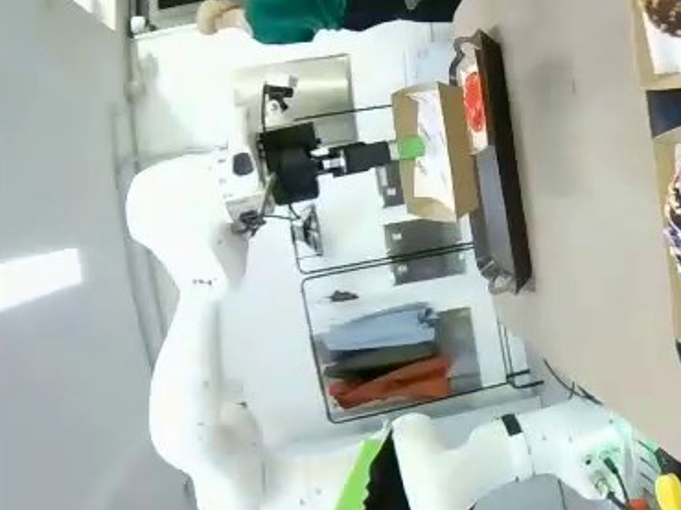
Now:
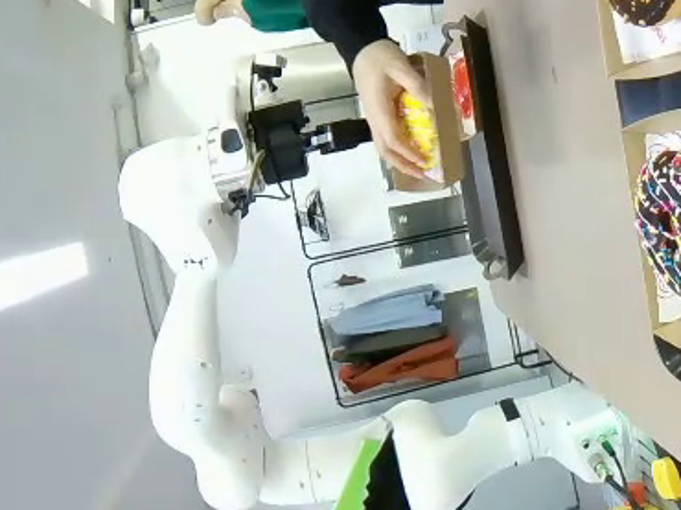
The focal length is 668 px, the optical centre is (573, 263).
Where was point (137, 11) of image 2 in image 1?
[137, 19]
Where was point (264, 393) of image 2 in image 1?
[254, 406]
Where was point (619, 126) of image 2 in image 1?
[649, 135]
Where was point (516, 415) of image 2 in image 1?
[518, 430]
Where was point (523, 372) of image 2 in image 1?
[515, 392]
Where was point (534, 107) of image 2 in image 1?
[551, 121]
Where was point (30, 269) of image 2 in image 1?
[24, 273]
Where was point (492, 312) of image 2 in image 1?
[487, 330]
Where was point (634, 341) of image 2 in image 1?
[650, 352]
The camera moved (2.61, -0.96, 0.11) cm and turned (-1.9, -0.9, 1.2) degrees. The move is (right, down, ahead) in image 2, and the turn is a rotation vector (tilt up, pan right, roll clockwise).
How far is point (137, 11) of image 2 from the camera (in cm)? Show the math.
Same point in image 1: (137, 19)
Lens distortion: too large to triangulate
Estimated depth ≈ 369.1 cm
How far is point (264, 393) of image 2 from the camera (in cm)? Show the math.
Same point in image 1: (254, 406)
Lens distortion: too large to triangulate
Estimated depth ≈ 411.3 cm
